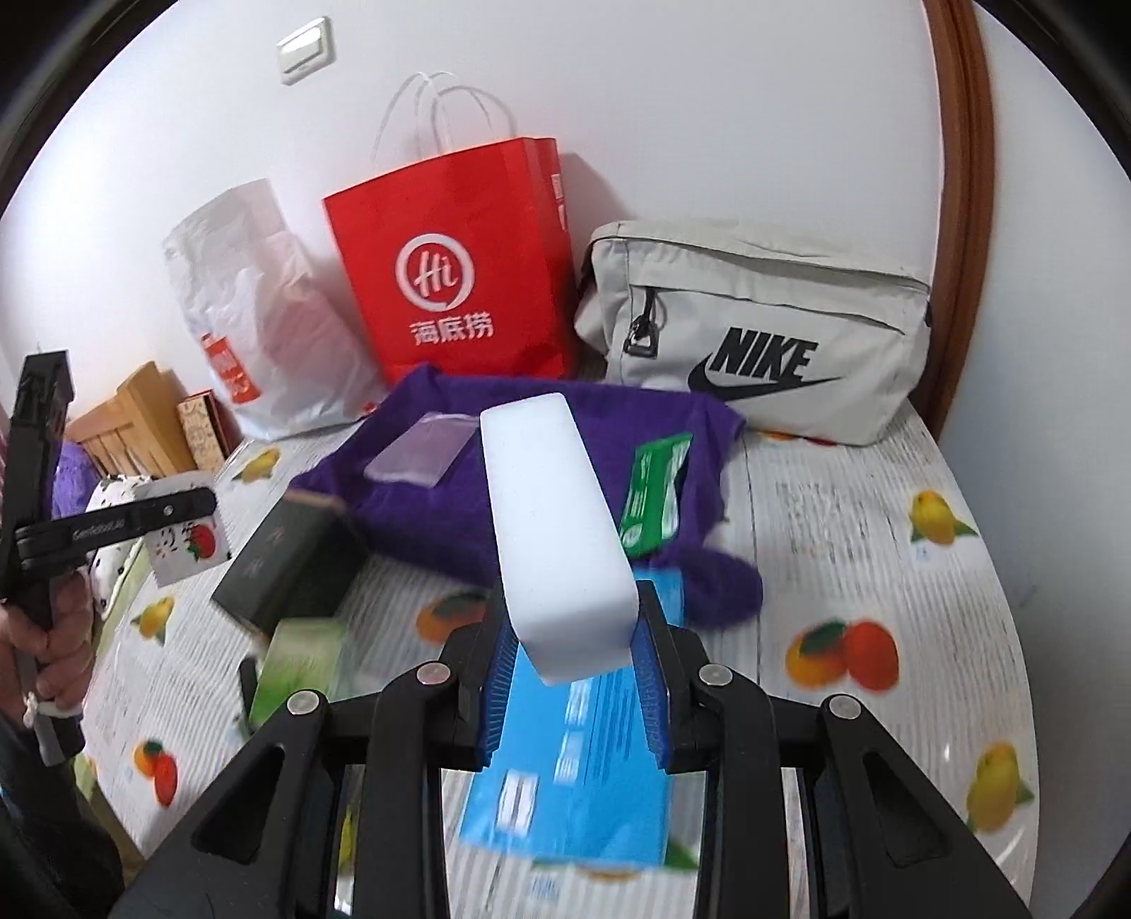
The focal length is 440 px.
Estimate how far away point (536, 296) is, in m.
0.397
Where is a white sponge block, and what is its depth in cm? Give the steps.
Location: (554, 524)
Edge pixels: (497, 553), (614, 525)
Apparent span = √((614 − 497)² + (553 − 525)²) = 120 px
Physical span ≈ 3.1 cm
Depth = focal length × physical span ÷ apparent span = 440 × 3.1 ÷ 120 = 11.4 cm
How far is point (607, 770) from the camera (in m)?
0.154
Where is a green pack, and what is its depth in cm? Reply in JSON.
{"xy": [300, 662], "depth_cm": 19.9}
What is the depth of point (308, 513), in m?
0.288
